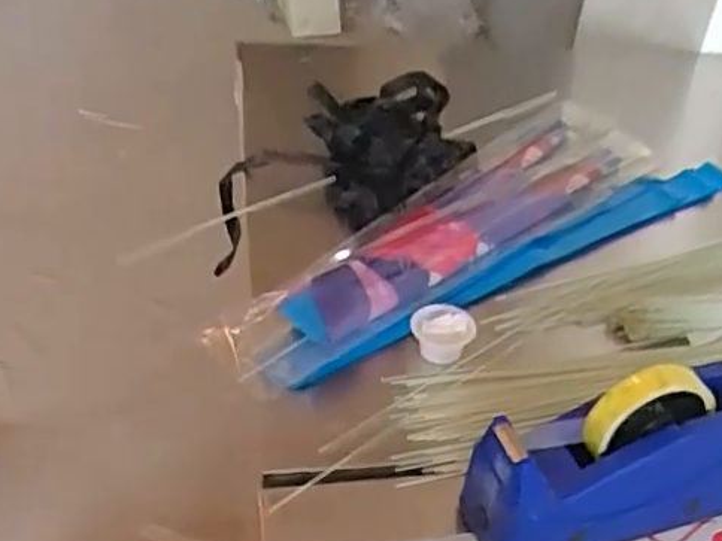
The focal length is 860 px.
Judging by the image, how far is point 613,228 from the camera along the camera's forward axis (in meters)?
0.908

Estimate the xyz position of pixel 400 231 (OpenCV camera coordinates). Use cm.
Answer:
(3.8, -3.6, 81.9)

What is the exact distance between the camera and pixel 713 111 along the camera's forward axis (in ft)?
4.310

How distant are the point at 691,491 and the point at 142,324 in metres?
0.937

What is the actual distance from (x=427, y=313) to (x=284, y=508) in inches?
8.46

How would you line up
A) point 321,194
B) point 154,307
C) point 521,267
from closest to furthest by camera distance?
point 521,267, point 321,194, point 154,307

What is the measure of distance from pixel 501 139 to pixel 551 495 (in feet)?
1.873

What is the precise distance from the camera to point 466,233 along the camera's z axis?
32.77 inches

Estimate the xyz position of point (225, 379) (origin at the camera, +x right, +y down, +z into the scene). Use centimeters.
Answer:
(-19.9, 16.3, 128.0)

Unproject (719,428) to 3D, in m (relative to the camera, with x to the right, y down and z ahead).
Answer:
(0.234, 0.103, 0.541)

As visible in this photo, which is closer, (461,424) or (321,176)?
(461,424)

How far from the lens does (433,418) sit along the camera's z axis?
2.172 feet

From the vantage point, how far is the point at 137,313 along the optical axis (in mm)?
1321

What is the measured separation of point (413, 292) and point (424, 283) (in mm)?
15

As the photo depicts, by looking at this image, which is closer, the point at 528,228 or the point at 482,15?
the point at 528,228

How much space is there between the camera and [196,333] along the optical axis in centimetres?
130.9

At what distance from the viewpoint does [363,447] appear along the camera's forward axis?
634 mm

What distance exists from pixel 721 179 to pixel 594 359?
36.0 cm

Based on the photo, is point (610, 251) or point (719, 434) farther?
point (610, 251)

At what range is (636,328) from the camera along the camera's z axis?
2.441 feet

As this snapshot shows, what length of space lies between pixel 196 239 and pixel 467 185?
0.518 meters

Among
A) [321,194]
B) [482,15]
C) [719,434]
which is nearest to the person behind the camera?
[719,434]

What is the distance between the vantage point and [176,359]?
1.299 m
